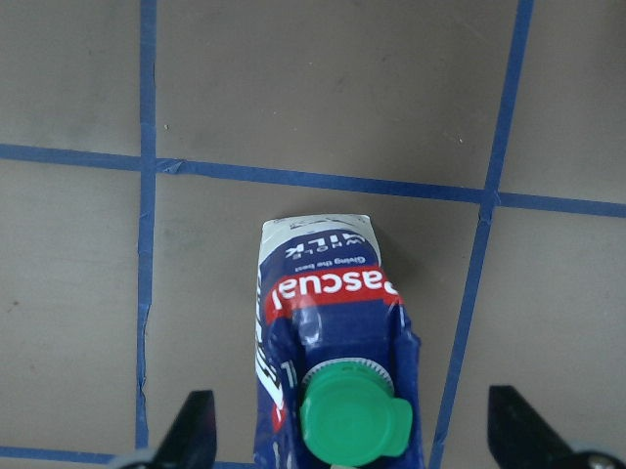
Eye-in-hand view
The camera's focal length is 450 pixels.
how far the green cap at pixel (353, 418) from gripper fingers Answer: About 2.0 cm.
